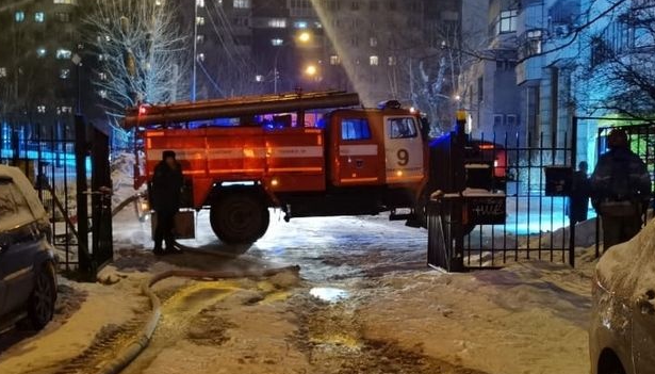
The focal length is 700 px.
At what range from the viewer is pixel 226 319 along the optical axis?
285 inches

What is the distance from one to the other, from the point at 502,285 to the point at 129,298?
13.9 ft

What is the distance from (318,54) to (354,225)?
192ft

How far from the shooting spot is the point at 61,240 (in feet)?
38.8

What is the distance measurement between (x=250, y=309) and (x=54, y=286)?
1.96 metres

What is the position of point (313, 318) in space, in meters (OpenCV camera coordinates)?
(-0.14, 1.38, 7.55)

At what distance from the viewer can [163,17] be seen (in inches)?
1248

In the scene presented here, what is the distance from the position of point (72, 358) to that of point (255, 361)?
4.88 ft

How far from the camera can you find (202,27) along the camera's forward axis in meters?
67.0

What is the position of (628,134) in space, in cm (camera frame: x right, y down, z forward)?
(415, -71, 942)

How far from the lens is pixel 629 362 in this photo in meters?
3.29

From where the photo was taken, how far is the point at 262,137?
14.3m

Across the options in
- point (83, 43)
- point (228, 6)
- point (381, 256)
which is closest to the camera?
point (381, 256)

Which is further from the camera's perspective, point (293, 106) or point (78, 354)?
point (293, 106)

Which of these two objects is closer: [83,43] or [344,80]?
[83,43]

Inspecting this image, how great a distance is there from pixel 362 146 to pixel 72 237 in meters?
5.98

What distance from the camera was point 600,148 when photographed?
1448cm

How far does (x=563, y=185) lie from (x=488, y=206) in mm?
1480

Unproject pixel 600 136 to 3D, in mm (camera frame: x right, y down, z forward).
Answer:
(4764, -870, 11968)

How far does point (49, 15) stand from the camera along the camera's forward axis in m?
70.8

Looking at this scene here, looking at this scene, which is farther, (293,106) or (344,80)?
(344,80)

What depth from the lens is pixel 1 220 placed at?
20.7 feet

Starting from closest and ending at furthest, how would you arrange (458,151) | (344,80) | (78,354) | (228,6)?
(78,354) → (458,151) → (344,80) → (228,6)
